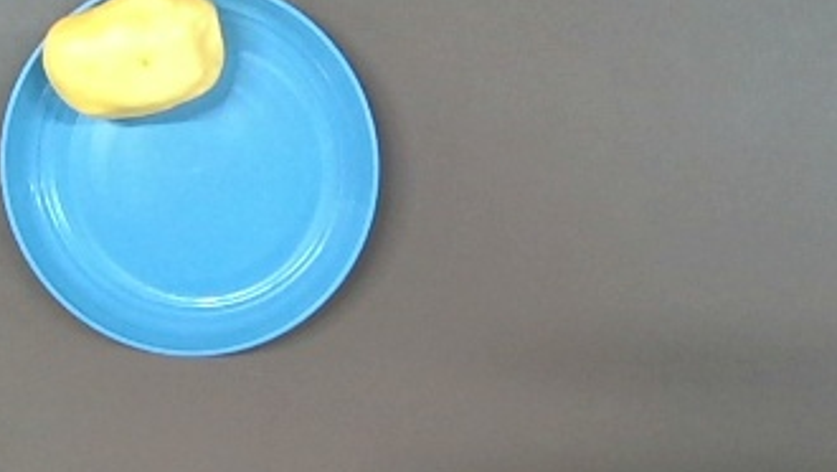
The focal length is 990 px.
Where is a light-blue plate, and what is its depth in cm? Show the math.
Position in the image: (196, 229)
Opposite edges: (1, 164), (379, 164)
Size in pixels = 379 - 1 = 378 px
Physical size ≈ 20.1 cm
Distance from the camera = focal length × physical size / size in pixels = 990 × 20.1 / 378 = 52.6 cm
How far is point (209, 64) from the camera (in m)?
0.492
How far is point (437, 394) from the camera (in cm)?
55.1
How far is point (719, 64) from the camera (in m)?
0.515
